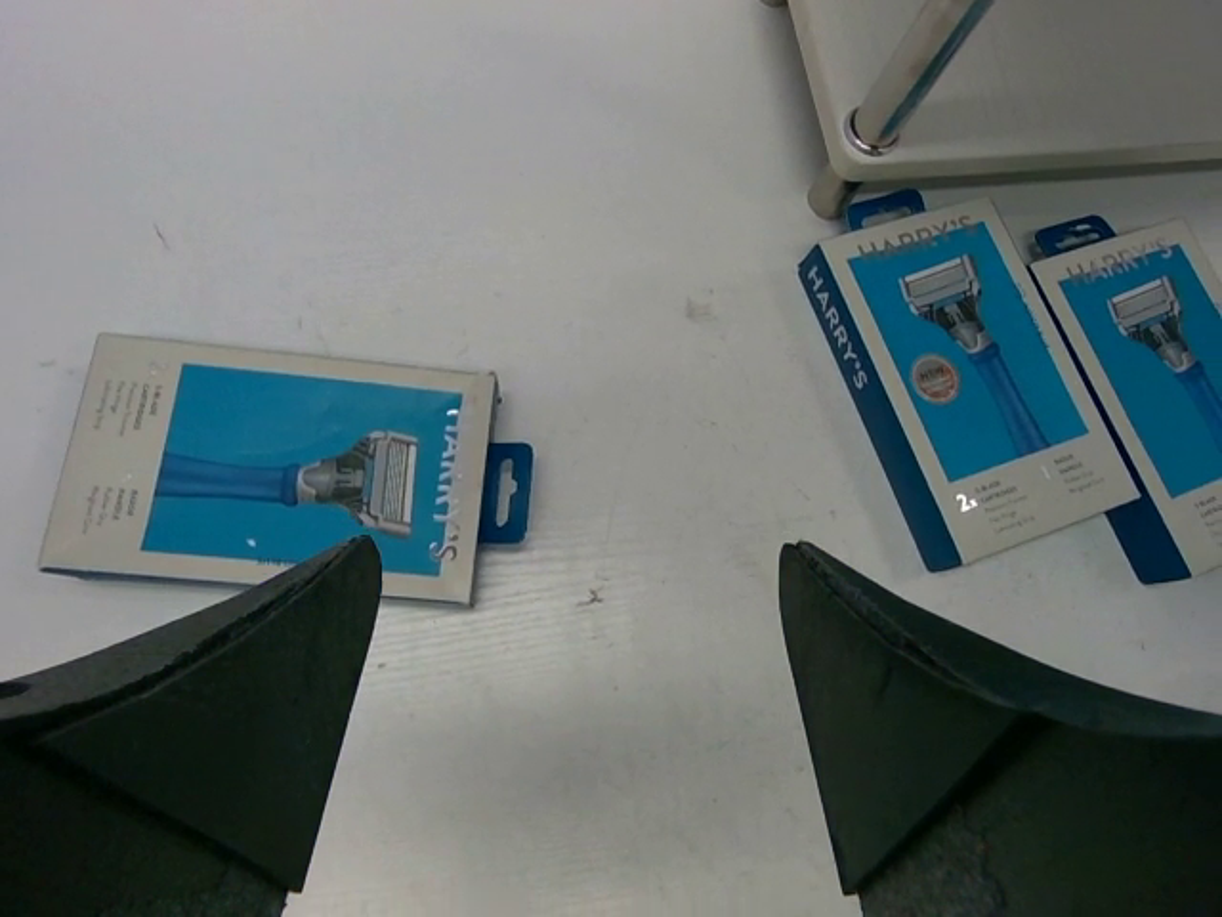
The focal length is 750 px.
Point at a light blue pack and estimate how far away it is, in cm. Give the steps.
Position in the image: (986, 428)
Edge pixels: (894, 220), (1034, 536)
Size in pixels = sqrt((1034 - 894)**2 + (536 - 220)**2) = 346 px
Actual size ~ 18.6 cm
Distance = focal length * actual size / size in pixels = 750 * 18.6 / 346 = 40.3 cm
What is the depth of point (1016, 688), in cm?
7.7
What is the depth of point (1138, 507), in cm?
40.2
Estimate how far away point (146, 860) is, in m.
0.07
